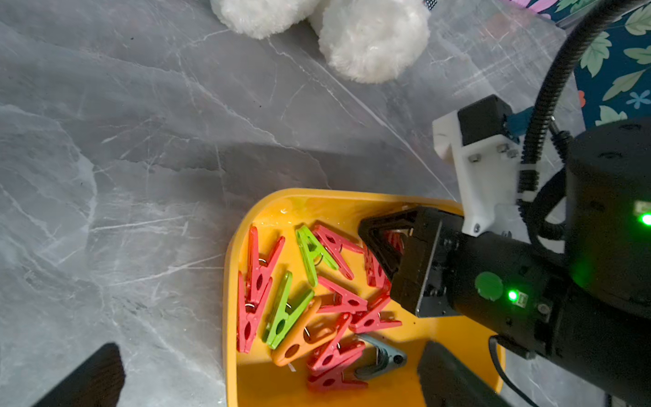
which of pixel (227, 351) and pixel (357, 348) does the camera see from farther away
A. pixel (357, 348) B. pixel (227, 351)
-> A. pixel (357, 348)
From the camera, how far is pixel (639, 352)?
A. 26.7 centimeters B. 14.5 centimeters
-> B. 14.5 centimeters
Depth reading at pixel (211, 131)?
A. 51.5 centimeters B. 25.3 centimeters
-> B. 25.3 centimeters
Find the depth of pixel (151, 196).
A. 44.7 centimeters B. 22.2 centimeters
-> B. 22.2 centimeters
